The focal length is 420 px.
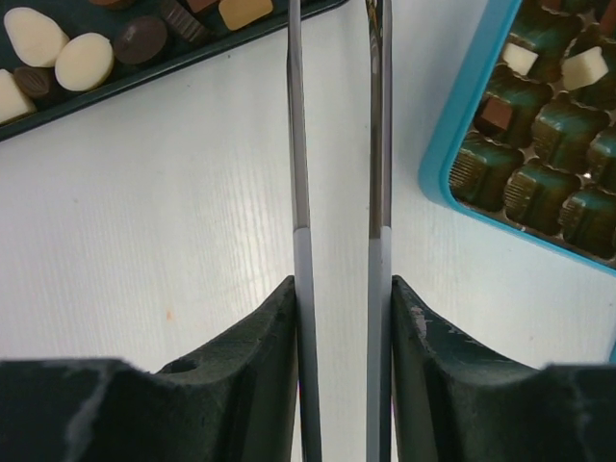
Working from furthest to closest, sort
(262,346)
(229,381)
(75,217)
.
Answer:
(75,217)
(262,346)
(229,381)

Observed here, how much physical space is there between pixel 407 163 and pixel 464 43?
0.300 ft

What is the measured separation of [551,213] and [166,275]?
0.270 m

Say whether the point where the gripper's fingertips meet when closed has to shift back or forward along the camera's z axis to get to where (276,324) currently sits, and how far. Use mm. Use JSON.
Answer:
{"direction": "back", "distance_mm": 49}

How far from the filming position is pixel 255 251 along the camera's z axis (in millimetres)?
307

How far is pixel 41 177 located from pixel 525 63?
1.078ft

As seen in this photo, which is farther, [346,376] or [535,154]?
[346,376]

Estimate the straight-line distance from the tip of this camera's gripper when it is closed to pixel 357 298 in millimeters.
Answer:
168

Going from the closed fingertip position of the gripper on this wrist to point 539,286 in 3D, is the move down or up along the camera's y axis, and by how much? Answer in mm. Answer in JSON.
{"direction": "down", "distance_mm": 24}

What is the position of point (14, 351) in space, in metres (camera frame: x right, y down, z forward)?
(-0.212, 0.088, 0.323)

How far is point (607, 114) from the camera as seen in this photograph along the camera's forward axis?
24.7 cm

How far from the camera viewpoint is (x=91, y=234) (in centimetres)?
30.8

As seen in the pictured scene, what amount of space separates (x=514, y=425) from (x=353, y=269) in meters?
0.269

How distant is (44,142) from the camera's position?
0.979 ft

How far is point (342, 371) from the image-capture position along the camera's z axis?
32.2 centimetres

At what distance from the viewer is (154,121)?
294 mm

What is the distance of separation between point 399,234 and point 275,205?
0.305 ft

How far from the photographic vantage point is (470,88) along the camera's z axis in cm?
24.3

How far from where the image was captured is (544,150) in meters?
0.252

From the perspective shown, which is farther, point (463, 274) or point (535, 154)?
point (463, 274)

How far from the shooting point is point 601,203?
255mm

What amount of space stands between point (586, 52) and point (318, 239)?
21.6 cm

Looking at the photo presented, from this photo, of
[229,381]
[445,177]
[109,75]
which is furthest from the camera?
[109,75]

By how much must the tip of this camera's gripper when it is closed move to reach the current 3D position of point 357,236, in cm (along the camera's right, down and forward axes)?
(2.4, -1.5, 15.6)

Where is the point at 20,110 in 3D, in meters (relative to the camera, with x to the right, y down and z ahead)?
(-0.179, -0.075, 0.278)

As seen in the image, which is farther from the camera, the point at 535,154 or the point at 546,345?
the point at 546,345

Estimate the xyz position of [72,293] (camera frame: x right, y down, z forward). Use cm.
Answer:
(-16.7, 4.5, 31.5)
